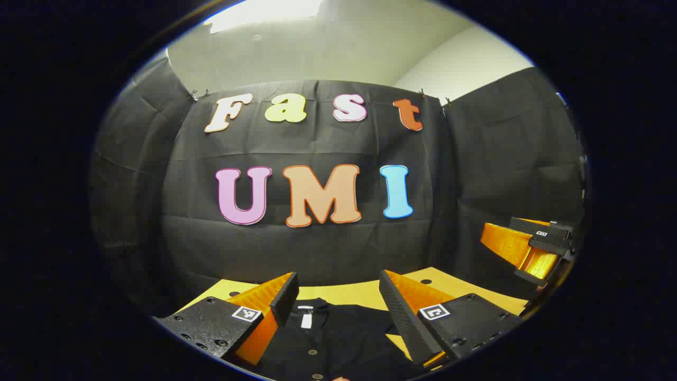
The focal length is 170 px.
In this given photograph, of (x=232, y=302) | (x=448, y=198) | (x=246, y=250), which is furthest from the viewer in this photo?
(x=448, y=198)

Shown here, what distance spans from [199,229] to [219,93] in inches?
40.63

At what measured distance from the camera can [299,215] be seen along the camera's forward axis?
68.5 centimetres

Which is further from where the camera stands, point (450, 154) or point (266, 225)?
point (450, 154)

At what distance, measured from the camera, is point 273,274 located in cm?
64.0

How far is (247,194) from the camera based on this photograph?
676 millimetres

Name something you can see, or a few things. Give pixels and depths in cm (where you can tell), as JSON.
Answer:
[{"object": "yellow table", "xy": [349, 292], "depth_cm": 58.9}, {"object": "black buttoned garment", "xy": [328, 338]}]

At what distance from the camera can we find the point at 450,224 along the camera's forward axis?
0.737 m

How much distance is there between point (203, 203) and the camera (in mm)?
636

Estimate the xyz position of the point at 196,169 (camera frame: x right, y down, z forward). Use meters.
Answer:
(-0.764, -0.145, 0.653)

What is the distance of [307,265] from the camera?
66.4 cm

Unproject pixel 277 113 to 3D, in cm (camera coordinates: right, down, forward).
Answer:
(-32.0, -47.6, 75.5)

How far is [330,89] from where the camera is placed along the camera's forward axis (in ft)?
2.627

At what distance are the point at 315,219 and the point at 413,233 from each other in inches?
18.18

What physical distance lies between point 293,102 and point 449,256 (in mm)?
1298

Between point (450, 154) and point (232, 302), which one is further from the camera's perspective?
point (450, 154)

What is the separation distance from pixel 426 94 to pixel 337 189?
3.200ft

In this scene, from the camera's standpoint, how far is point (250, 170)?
684mm
